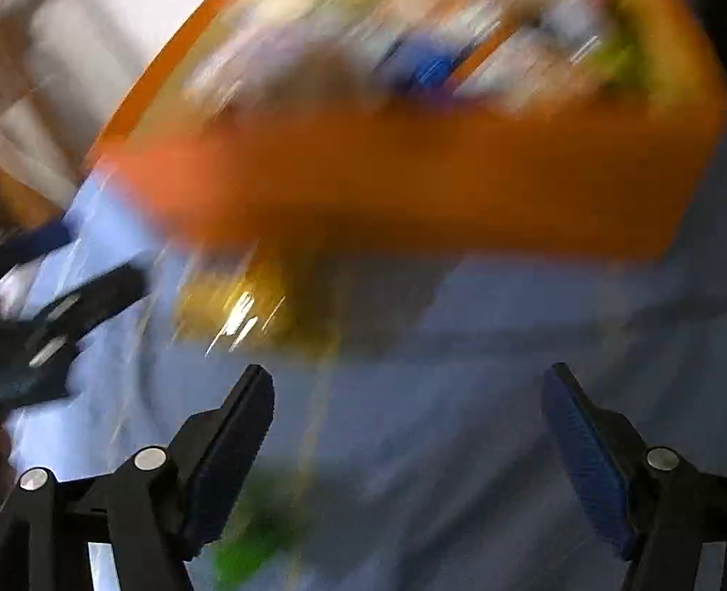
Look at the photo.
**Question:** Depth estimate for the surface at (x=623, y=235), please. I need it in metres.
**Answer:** The depth is 0.196 metres.

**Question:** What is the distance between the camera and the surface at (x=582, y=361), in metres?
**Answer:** Maybe 0.200 metres.

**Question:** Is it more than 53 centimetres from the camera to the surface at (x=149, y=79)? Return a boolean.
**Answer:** false

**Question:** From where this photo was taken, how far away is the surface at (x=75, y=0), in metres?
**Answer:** It's roughly 0.409 metres from the lens.

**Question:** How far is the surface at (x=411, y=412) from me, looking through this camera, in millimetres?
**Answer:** Around 219 millimetres.

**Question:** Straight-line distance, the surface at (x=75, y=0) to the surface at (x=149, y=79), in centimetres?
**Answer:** Roughly 37.2 centimetres.

